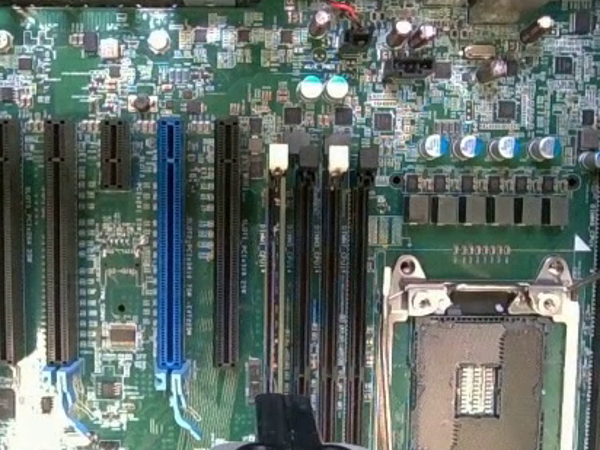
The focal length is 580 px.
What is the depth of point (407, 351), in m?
0.22
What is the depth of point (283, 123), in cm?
21.2
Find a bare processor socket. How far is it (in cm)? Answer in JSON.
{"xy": [484, 385], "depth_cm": 21.6}
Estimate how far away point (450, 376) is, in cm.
21.5
